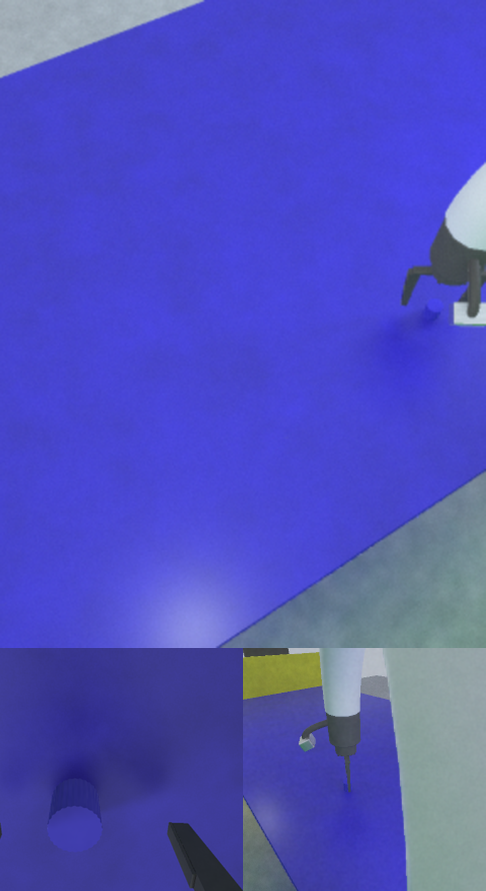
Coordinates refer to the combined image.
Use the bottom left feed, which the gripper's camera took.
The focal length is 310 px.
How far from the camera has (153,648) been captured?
129 mm

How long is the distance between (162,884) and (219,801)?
0.059 metres

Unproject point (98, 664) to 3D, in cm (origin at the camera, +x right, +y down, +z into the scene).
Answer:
(-1.0, -4.3, 12.8)

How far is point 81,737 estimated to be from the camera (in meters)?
0.140

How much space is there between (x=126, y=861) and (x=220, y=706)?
3.63 inches

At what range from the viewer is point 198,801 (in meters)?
0.162

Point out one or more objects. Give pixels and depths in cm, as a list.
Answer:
- cap [75, 816]: 12.6 cm

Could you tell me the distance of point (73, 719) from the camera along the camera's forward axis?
13.6 centimetres

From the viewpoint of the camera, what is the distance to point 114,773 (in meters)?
0.149

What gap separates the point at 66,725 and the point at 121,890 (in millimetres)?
102

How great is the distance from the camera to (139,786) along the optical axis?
15.4 centimetres

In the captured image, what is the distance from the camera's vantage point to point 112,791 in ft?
0.502

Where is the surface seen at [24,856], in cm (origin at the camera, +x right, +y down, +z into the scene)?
(-5.2, 4.7, 16.2)

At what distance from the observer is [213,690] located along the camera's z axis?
0.457 feet
